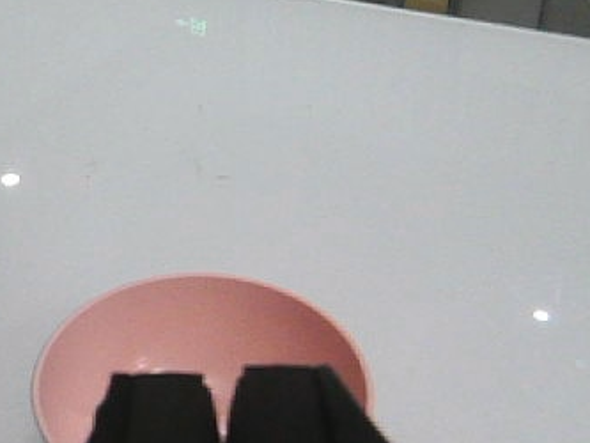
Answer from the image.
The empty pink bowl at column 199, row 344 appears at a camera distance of 405 millimetres.
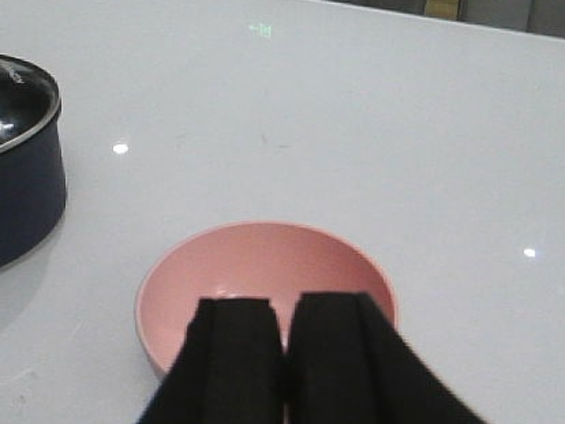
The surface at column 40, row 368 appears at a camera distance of 383 millimetres.
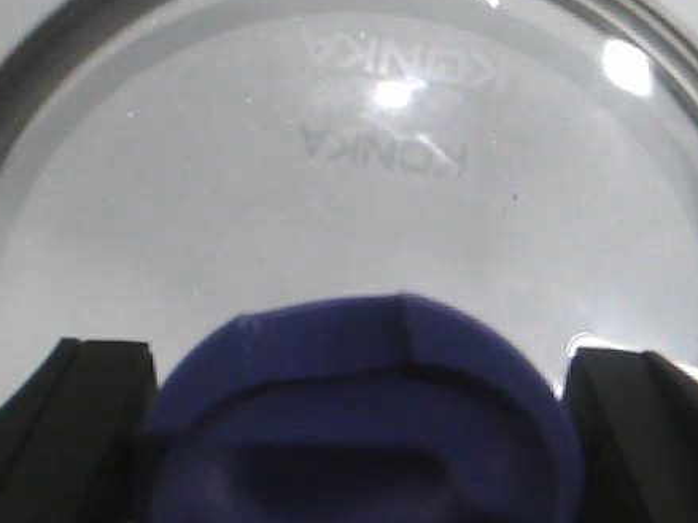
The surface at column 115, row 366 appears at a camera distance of 99 millimetres.
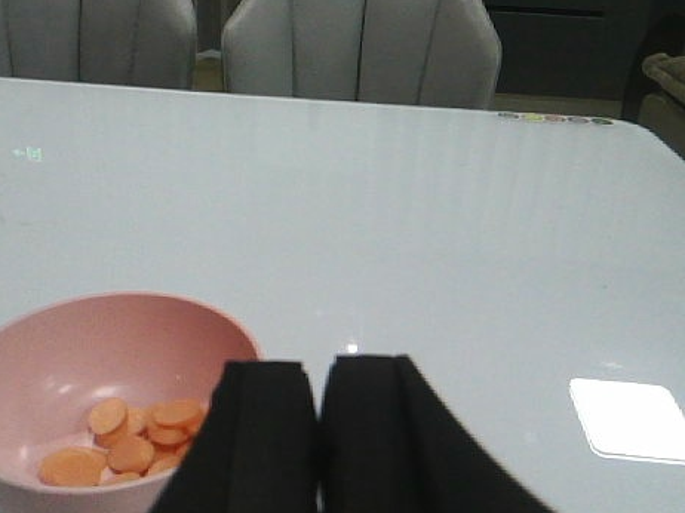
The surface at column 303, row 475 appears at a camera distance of 89 millimetres.
